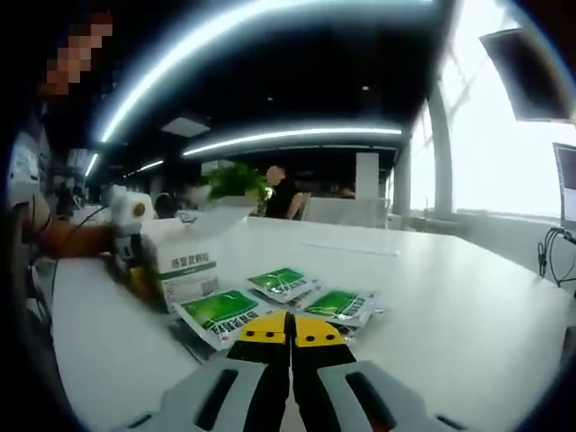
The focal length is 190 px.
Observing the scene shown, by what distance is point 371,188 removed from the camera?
15.342 ft

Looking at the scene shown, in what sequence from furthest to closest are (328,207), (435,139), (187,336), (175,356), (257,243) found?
(435,139)
(328,207)
(257,243)
(187,336)
(175,356)

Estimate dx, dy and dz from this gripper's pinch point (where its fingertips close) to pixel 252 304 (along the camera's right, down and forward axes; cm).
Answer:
(-5.5, 2.6, 4.4)

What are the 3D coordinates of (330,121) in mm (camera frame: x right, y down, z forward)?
(674, -2008, 3425)

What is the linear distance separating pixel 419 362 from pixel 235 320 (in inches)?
6.29

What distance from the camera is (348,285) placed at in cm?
26.9

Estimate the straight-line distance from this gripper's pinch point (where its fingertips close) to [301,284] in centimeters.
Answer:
9.8

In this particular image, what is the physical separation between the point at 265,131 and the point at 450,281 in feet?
13.76

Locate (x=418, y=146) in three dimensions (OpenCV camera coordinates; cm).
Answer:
(239.4, -149.7, 301.4)

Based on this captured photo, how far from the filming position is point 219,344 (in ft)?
0.34

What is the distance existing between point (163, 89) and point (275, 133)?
8.303 feet

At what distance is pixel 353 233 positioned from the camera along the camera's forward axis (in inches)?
31.09

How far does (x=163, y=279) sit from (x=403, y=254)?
525 mm

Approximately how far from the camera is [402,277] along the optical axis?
0.29 meters

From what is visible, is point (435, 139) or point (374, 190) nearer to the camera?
point (435, 139)

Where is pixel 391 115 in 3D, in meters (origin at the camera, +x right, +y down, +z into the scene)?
(1.836, -2.059, 2.951)

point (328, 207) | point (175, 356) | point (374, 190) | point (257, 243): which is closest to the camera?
point (175, 356)

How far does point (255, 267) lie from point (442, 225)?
165.3 centimetres

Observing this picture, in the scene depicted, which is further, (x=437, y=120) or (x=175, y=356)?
(x=437, y=120)

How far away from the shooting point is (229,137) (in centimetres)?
386.6

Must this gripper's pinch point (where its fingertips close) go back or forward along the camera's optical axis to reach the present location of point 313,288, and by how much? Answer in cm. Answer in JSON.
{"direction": "forward", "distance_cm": 9.6}

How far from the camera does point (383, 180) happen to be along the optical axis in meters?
4.76

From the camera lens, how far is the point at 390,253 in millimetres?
464

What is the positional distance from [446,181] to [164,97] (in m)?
4.45

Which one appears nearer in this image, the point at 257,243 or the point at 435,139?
the point at 257,243

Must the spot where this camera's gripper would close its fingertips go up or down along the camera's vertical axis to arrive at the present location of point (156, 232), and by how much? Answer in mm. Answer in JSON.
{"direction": "up", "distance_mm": 40}

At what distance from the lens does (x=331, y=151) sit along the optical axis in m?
4.63
